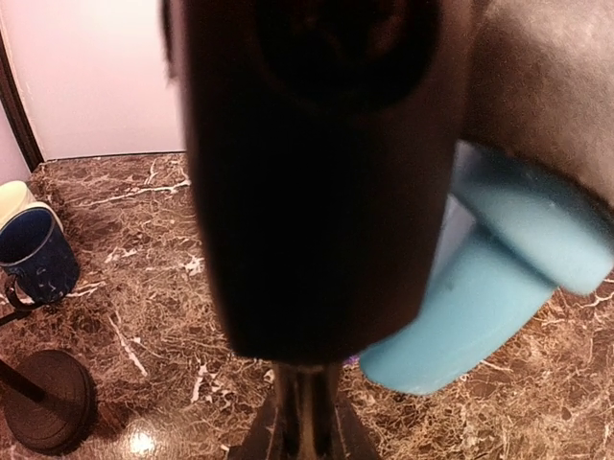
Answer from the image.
Operator: Quick sanity check: is the blue mug at (x=39, y=264) closer than 0.6m to the end effector tips? Write 1 for yes and 0 for no.
Robot: 1
